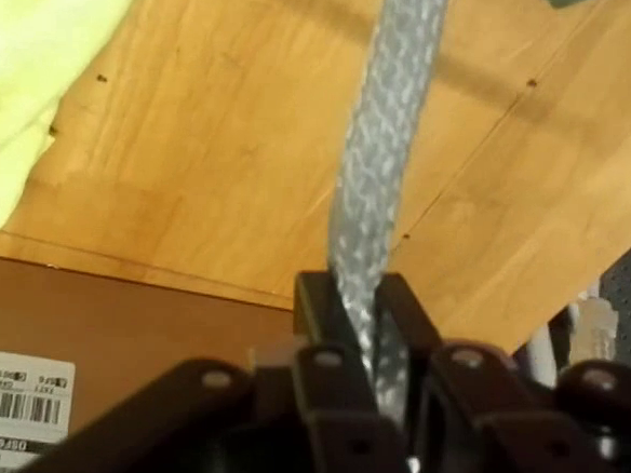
Need the farther of the surface at (283, 326) and the surface at (521, 445) from the camera. Answer in a sentence.
The surface at (283, 326) is deeper.
Please give distance of the surface at (521, 445) from the surface at (283, 326). Answer in inches. A rough figure will do. Tell me briefly.
Somewhere around 19 inches.
How far into the scene is the surface at (32, 91), counting from the camera, in inches? A rough figure will do. Tell me briefly.
Approximately 15 inches.
Give me the depth of the surface at (95, 397). Answer in inches. A rough figure will do. Answer in a sentence.
It's 19 inches away.
